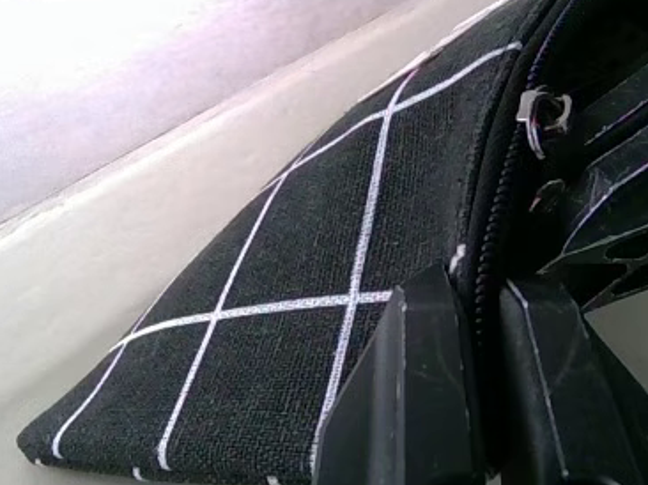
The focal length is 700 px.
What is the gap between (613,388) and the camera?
2.64 inches

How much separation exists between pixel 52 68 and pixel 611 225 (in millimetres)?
254

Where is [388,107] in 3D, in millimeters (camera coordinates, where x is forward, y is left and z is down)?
(146, -14, -28)

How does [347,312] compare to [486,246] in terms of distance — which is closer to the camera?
[486,246]

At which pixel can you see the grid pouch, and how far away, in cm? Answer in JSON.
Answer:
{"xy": [342, 238], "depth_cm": 13.1}

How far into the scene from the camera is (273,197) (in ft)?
0.537

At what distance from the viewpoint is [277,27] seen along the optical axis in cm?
32.7

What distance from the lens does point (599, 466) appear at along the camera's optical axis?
0.196ft

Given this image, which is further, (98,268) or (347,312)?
(98,268)

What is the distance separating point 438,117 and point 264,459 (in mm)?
67

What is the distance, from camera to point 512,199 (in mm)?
100

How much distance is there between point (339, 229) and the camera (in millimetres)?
133

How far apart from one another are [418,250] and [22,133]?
19.4cm

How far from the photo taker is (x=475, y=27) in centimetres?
13.8

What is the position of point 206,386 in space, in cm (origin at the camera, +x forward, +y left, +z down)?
(13.4, 2.2, 2.7)

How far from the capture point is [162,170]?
24.8 cm

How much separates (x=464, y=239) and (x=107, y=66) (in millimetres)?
236

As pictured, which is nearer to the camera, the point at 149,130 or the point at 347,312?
the point at 347,312
